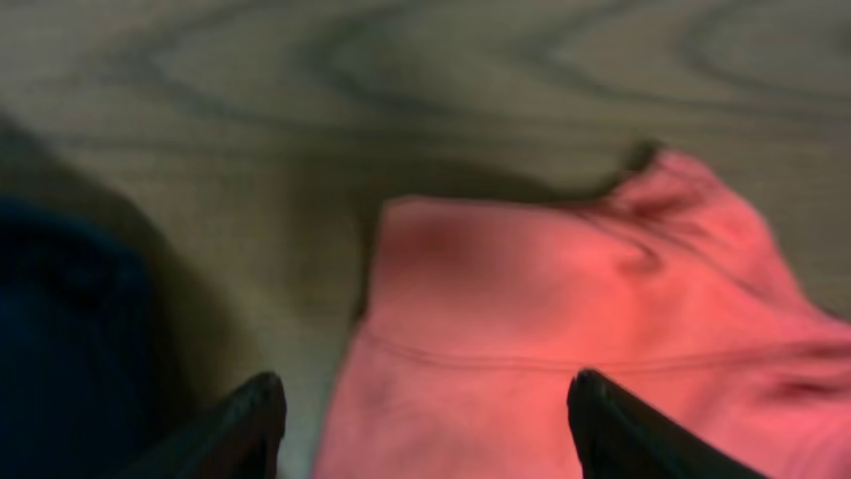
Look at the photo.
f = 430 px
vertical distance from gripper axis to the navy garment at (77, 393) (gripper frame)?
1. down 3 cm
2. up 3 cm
1
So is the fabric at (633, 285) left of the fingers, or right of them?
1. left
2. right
2
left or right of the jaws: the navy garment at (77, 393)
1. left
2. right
1
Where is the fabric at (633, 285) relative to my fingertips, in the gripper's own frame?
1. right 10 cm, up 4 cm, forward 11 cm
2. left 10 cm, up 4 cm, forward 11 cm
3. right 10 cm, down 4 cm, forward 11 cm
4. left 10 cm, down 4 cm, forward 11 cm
3
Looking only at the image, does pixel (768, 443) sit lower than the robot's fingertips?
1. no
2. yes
2
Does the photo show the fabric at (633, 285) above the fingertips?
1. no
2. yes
2
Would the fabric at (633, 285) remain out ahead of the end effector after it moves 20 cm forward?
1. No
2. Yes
1
